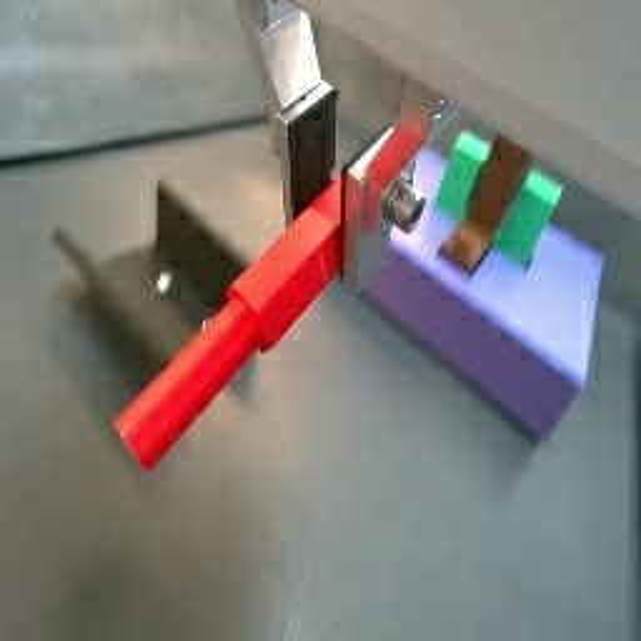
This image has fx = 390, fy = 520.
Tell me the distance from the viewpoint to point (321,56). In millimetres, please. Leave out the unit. 662
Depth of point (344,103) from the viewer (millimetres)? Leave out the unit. 654
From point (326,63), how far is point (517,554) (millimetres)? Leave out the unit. 613
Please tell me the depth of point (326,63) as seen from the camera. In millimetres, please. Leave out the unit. 660
